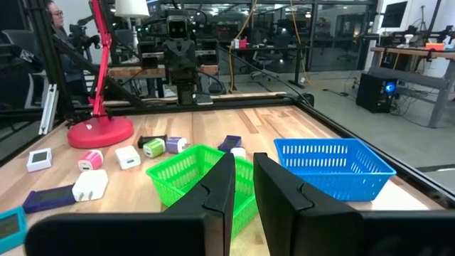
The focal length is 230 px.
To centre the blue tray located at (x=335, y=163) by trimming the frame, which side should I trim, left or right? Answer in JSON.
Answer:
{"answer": "left"}
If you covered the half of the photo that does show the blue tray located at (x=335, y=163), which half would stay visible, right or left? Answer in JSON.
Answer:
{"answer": "left"}
